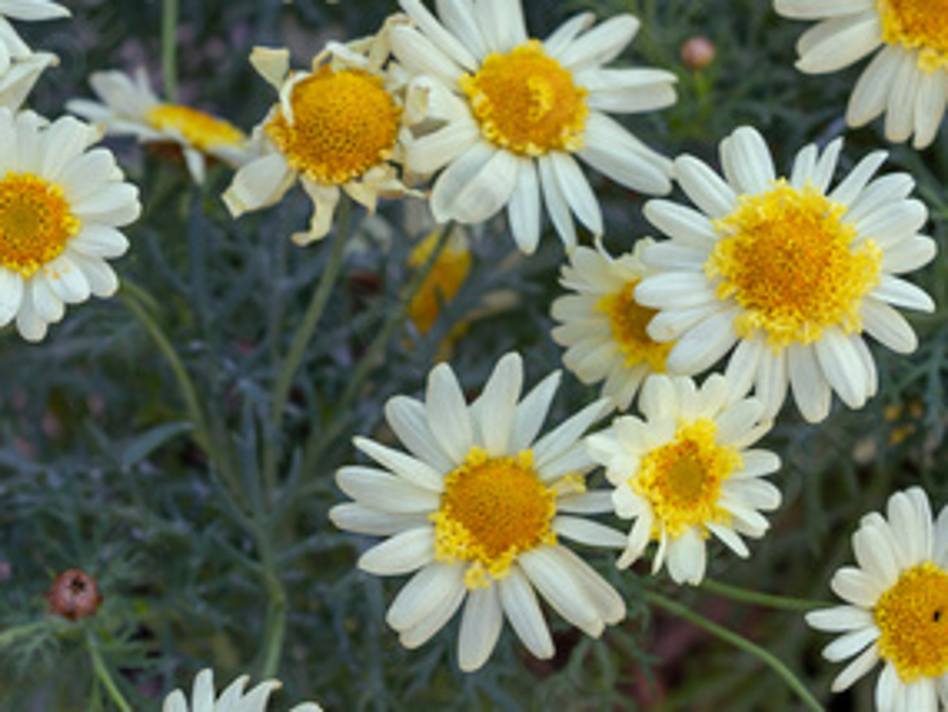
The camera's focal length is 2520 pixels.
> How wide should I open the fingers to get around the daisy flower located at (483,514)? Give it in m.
0.039m.
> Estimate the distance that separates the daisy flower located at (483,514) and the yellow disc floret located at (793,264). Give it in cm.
5.1cm.
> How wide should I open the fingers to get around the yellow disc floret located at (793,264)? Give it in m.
0.021m.
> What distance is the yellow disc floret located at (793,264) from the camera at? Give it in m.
0.324m.
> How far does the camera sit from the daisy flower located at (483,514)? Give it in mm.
320mm.
